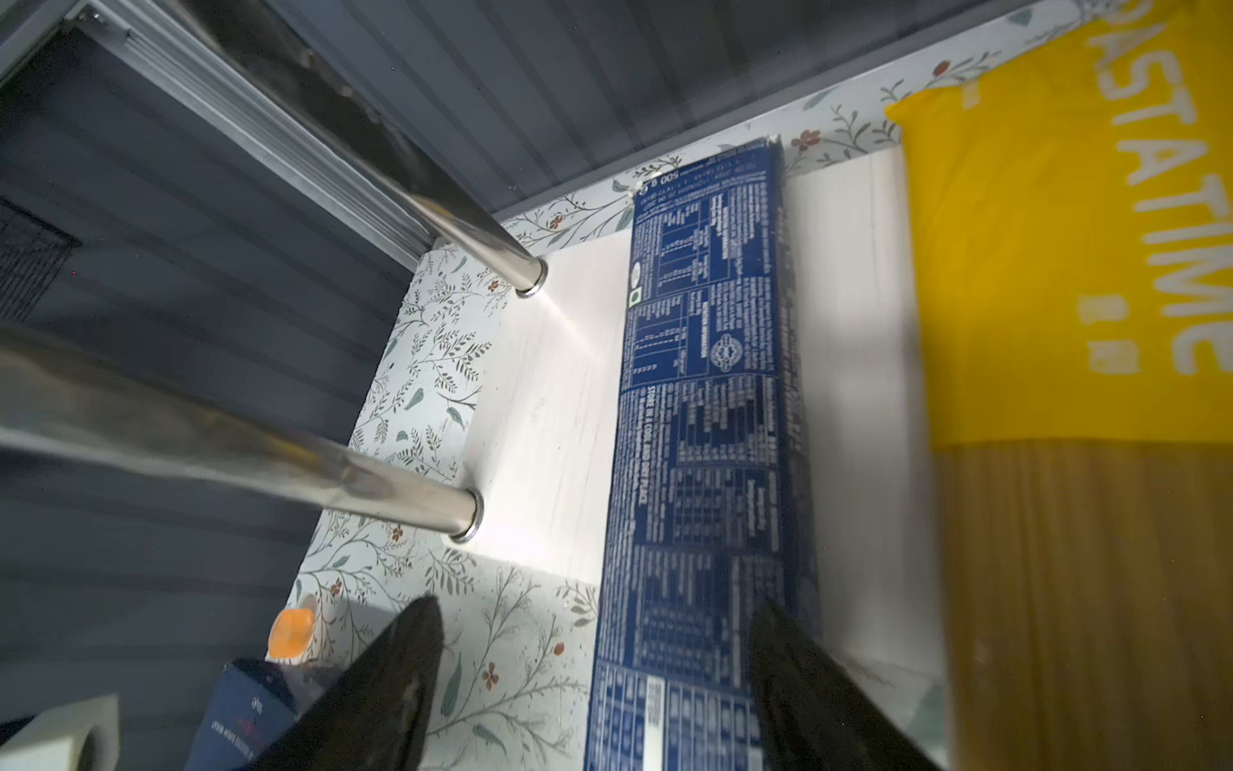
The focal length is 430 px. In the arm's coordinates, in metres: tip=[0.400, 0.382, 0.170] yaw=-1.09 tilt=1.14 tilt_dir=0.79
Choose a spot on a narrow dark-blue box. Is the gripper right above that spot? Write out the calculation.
Narrow dark-blue box: at (708, 434)
Spot straight below the gripper: (697, 643)
Error right in the image ≈ 0.013 m
Error up in the image ≈ 0.062 m
Image right, in the arm's axes = (cos(yaw), sin(yaw)) = (cos(-1.09), sin(-1.09)) = (0.462, -0.887)
Image up, in the arm's axes = (-sin(yaw), cos(yaw)) = (0.887, 0.462)
Move = error right × image right + error up × image up = 0.013 × (0.462, -0.887) + 0.062 × (0.887, 0.462) = (0.061, 0.017) m
Target = tip + move = (0.400, 0.382) + (0.061, 0.017) = (0.461, 0.399) m
Distance to move = √(0.061² + 0.017²) = 0.063 m
Lined up (within 0.02 m)? 0.063 ≥ 0.02, so no
